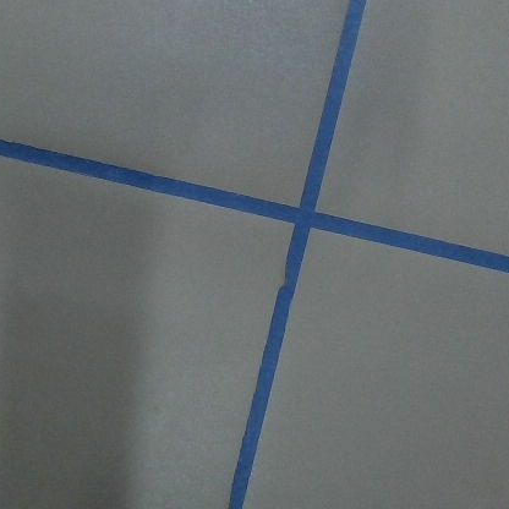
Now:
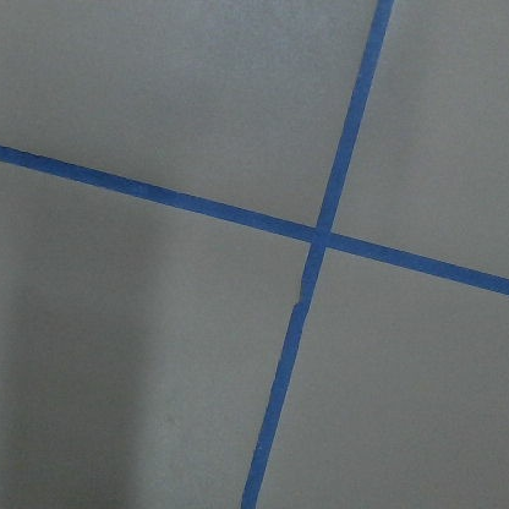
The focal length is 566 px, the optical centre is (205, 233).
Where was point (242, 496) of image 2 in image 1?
[233, 484]
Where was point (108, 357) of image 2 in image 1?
[92, 346]
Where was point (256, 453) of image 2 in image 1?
[245, 440]
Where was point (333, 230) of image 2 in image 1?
[317, 210]
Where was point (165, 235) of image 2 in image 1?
[146, 220]
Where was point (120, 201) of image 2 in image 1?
[99, 186]
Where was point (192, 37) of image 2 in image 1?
[167, 15]
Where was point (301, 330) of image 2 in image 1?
[288, 314]
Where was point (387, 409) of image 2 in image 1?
[379, 393]
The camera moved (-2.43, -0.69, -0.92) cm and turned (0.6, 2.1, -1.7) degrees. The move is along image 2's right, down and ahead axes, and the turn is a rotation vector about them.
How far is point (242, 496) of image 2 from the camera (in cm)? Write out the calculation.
Match in image 1: (233, 484)
Lens distortion: small
Without the rotation = (233, 484) rotated by (-0.6, -2.1, 1.7) degrees = (205, 491)
Shift in x = 205 - 242 = -37 px
Pixels from centre = 205 - 205 = 0 px
Depth = (focal length * move right - pixels from centre * move ahead) / shift = (566 * (-2.43) - 0 * (-0.92)) / (-37) = (-1375.38 - 0) / (-37) = -1375.38 / (-37) = 37.2 cm
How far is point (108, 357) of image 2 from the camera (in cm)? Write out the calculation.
Match in image 1: (92, 346)
Lens distortion: small
Without the rotation = (92, 346) rotated by (-0.6, -2.1, 1.7) degrees = (67, 349)
Shift in x = 67 - 108 = -41 px
Pixels from centre = 67 - 205 = -138 px
Depth = (focal length * move right - pixels from centre * move ahead) / shift = (566 * (-2.43) - (-138) * (-0.92)) / (-41) = (-1375.38 - 126.96) / (-41) = -1502.34 / (-41) = 36.6 cm
